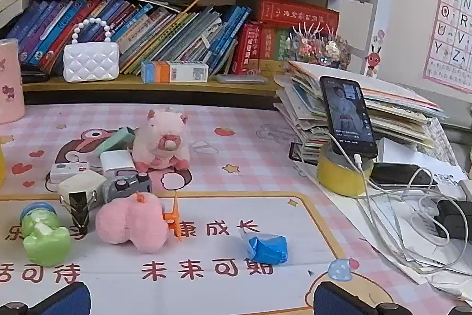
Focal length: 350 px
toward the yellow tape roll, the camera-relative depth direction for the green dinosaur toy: farther
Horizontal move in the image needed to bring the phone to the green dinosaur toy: left.
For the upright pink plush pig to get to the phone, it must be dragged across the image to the right.
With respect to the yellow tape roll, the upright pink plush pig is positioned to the left in the frame.
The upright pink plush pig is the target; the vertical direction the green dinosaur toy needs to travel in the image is up.
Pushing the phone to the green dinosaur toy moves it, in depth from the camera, closer
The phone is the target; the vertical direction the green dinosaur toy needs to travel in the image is up.
